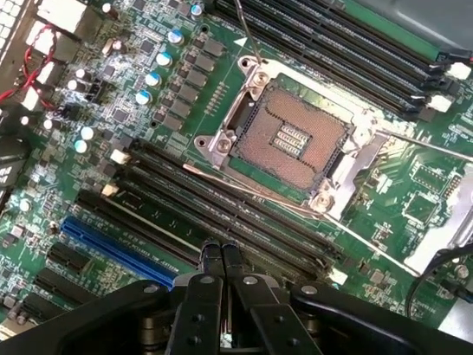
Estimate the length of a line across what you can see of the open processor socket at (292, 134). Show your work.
Real size ≈ 6.5 cm
Endpoints: (274, 177), (316, 80)
Apparent size = √((316 − 274)² + (177 − 80)²) = 106 px
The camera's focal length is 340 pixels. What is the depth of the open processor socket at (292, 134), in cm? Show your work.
Distance = focal length × real size / apparent size = 340 × 6.5 / 106 = 20.8 cm
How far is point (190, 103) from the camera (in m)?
0.213
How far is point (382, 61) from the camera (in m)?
0.200
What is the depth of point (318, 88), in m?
0.207
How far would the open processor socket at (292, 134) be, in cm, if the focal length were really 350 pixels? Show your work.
Distance = focal length × real size / apparent size = 350 × 6.5 / 106 = 21.5 cm
